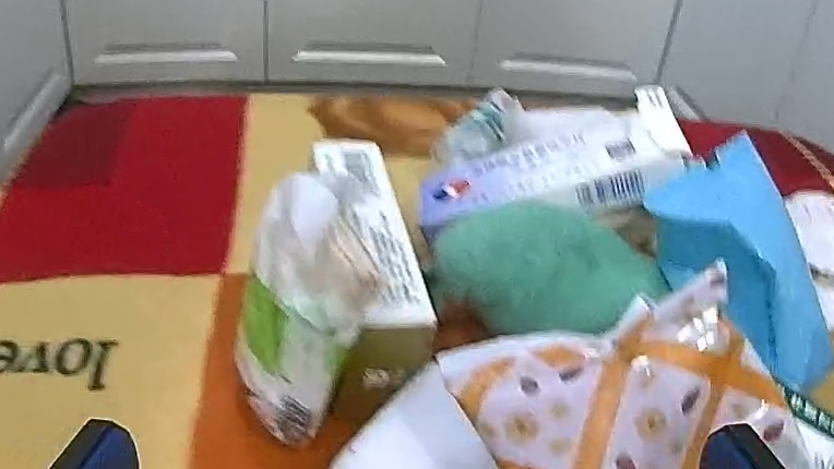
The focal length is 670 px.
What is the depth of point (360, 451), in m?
0.188
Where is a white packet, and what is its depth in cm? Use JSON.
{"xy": [316, 276], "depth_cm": 18.8}
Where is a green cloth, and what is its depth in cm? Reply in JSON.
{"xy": [534, 266], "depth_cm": 24.2}
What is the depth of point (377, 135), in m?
0.386
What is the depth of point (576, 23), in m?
1.429
